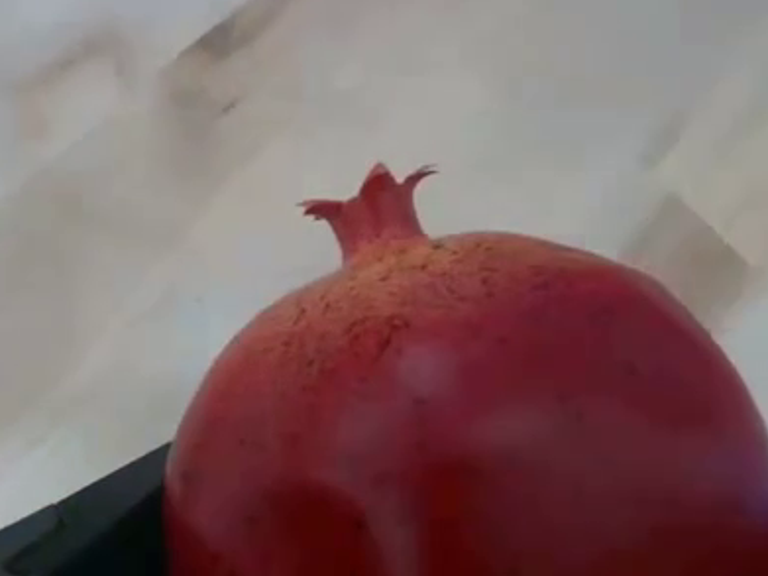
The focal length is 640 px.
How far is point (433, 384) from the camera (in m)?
0.07
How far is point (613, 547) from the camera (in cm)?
6.3
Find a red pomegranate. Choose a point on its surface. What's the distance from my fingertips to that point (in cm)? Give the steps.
Where the fingertips would meet: pixel (459, 454), depth ≈ 11.0 cm
Red pomegranate: pixel (478, 472), depth ≈ 6.4 cm
Ahead = object depth − fingertip depth = 6.4 − 11.0 = -4.6 cm
Right of the fingertips ≈ -0.2 cm
Down from the fingertips ≈ -0.6 cm
Distance = √(ahead² + right² + down²) = √((-4.6)² + (-0.2)² + (-0.6)²) = 4.6 cm
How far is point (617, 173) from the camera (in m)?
0.15
